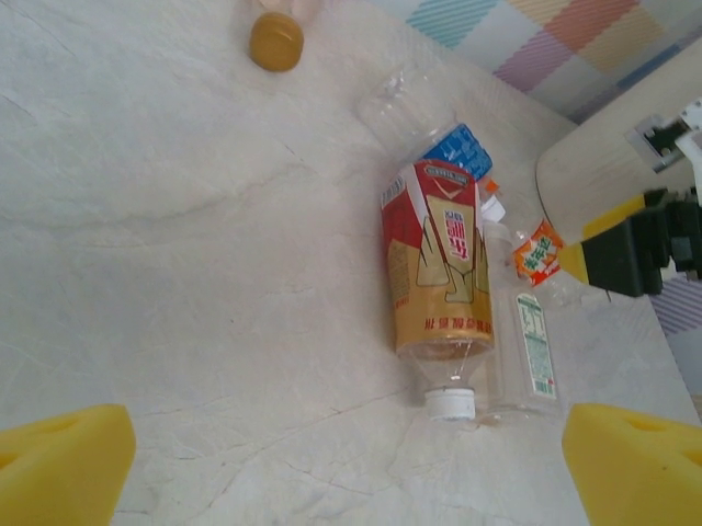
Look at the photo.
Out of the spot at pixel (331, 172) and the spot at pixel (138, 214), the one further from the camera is the spot at pixel (331, 172).
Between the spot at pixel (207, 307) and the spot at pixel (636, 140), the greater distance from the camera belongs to the spot at pixel (636, 140).
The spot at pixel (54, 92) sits 0.239 meters from the camera.
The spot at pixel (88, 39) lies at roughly 0.265 meters from the camera.
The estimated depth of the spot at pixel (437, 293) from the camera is 0.274 meters.
